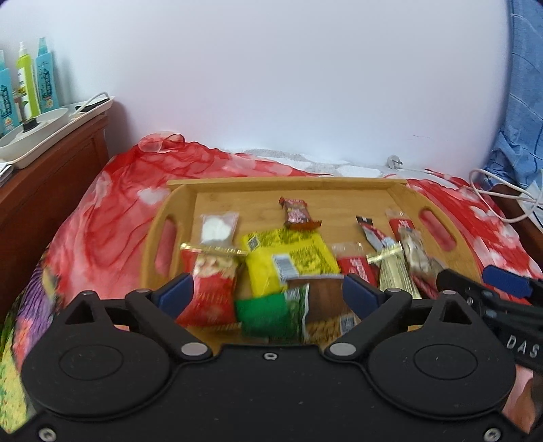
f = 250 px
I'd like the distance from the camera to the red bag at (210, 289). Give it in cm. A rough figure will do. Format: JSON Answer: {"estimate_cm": 19}
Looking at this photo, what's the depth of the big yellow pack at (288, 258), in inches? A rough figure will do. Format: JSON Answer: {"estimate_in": 9}
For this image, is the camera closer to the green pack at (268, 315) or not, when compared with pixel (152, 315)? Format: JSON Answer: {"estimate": false}
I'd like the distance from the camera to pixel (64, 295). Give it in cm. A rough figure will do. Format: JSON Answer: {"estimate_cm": 20}
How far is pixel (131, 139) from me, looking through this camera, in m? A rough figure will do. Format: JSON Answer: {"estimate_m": 0.53}
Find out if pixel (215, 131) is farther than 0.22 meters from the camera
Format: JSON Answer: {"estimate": true}
